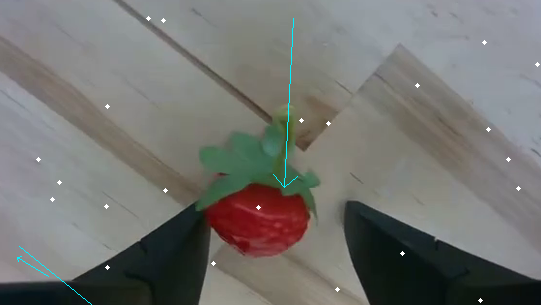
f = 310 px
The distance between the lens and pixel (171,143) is 10.8 centimetres.
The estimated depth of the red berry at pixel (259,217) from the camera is 9.4 centimetres.
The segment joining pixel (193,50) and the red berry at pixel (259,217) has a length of 5.6 centimetres.
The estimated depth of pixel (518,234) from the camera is 11.0 centimetres.
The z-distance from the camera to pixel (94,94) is 10.5 centimetres.
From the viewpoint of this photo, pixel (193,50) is 9.9 centimetres away.
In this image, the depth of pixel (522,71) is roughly 9.6 centimetres.
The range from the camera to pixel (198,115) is 10.5 centimetres.
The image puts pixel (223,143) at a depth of 10.7 centimetres.
